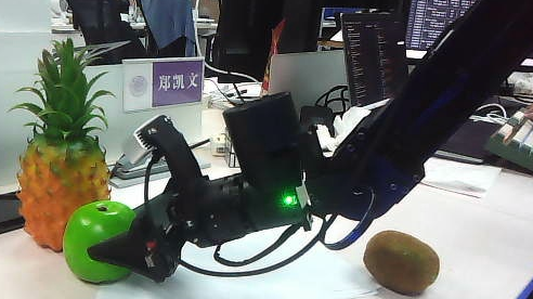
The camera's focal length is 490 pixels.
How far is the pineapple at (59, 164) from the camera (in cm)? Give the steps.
Physical size: about 22.2 cm
Opposite edges: (57, 250), (64, 41)
Size in the image = sqrt((64 - 57)^2 + (250 - 41)^2) = 209 px
Depth = focal length * physical size / size in the image = 490 * 22.2 / 209 = 52.0 cm
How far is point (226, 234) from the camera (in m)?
0.437
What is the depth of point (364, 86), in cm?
102.8
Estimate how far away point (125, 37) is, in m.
2.655
